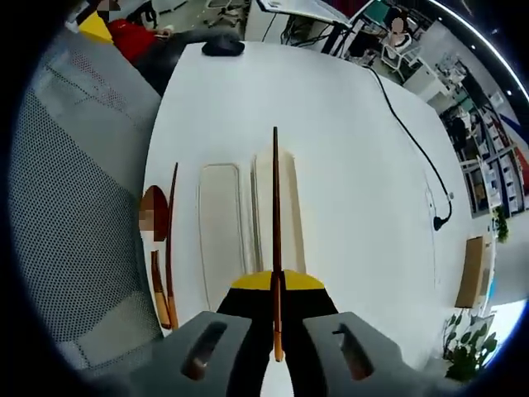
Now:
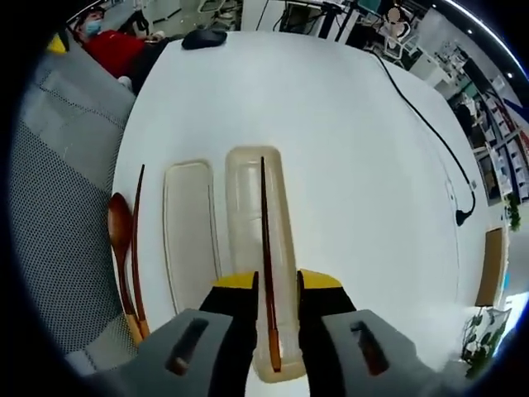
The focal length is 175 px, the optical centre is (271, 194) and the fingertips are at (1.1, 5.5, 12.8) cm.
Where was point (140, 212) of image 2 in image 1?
[174, 206]
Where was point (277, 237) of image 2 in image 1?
[291, 239]
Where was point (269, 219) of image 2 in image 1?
[281, 223]
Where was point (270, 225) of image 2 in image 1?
[282, 228]
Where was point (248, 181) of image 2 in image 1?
[270, 184]
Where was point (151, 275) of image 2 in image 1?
[183, 260]
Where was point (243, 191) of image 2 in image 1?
[265, 193]
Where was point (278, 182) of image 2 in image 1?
[293, 186]
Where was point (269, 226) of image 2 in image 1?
[281, 229]
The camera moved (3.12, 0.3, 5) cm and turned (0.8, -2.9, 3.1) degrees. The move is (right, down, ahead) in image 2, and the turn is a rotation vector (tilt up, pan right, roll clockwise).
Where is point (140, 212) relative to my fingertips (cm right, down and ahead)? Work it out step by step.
Same point in image 1: (174, 206)
Lens distortion: too large to triangulate
Depth: about 14.8 cm
Right of the camera: about -14.1 cm
Down from the camera: about 2.0 cm
From the fingertips = (right, down, depth) - fingertips = (-14.1, 2.0, 14.8) - (1.1, 5.5, 12.8) = (-15.2, -3.5, 2.0) cm
Would the fingertips close on that exact spot? no
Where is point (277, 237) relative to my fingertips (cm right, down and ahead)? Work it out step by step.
Same point in image 1: (291, 239)
Lens distortion: small
Without the rotation = (291, 239) rotated by (-0.8, 2.9, -3.1) degrees = (303, 241)
Disparity in x = 303 - 277 = 26 px
Pixels from centre = 303 - 271 = 32 px
Depth = (focal length * move right - pixels from centre * move ahead) / disparity = (175 * 3.12 - 32 * 5) / 26 = (546 - 160) / 26 = 386 / 26 = 14.8 cm
Right of the camera = (x - centre x) * depth / focal length = (277 - 271) * 14.8 / 175 = 0.5 cm
Down from the camera = (y - centre y) * depth / focal length = (237 - 194) * 14.8 / 175 = 3.6 cm
From the fingertips = (right, down, depth) - fingertips = (0.5, 3.6, 14.8) - (1.1, 5.5, 12.8) = (-0.6, -1.9, 2.0) cm
Would the fingertips close on that exact spot? no
